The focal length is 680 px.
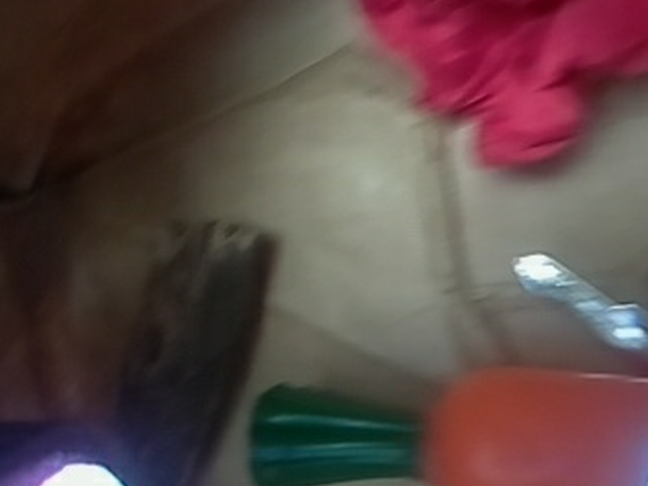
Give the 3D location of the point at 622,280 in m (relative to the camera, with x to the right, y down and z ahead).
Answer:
(0.058, 0.007, 0.128)

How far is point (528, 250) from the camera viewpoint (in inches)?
5.33

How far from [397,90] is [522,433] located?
7.4cm

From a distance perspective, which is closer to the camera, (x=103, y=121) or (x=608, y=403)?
(x=608, y=403)

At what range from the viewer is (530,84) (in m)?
0.111

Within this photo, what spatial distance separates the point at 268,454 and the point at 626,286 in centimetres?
7.6

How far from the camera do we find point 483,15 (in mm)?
106

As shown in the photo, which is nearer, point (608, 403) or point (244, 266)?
point (608, 403)

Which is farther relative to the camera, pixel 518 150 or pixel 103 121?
pixel 103 121

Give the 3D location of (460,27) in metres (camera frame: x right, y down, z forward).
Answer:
(0.023, -0.036, 0.110)

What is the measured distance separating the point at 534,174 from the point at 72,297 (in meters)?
0.119

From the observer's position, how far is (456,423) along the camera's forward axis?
11.3 cm

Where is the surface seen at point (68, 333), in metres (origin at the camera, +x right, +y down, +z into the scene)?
(-0.066, 0.024, 0.177)

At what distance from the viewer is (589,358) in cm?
13.3

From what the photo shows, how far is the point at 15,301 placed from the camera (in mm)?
176

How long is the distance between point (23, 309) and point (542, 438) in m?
0.134

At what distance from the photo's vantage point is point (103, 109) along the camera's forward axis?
0.167 m

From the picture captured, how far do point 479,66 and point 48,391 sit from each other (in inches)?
5.35

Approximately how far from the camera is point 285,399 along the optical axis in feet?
0.425

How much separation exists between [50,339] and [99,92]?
65 mm

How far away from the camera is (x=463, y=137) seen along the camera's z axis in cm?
13.7
